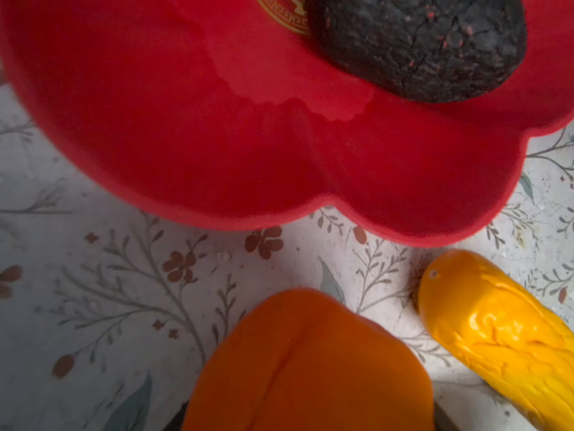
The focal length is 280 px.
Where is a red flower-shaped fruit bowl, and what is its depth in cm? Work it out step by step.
Pixel: (197, 106)
Edges: (35, 120), (568, 120)
Size in pixels = 568 - 35 = 533 px
True size ≈ 17.5 cm
Distance from the camera = focal length × true size / size in pixels = 280 × 17.5 / 533 = 9.2 cm
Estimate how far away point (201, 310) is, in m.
0.114
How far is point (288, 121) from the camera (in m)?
0.123
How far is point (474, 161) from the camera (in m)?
0.111
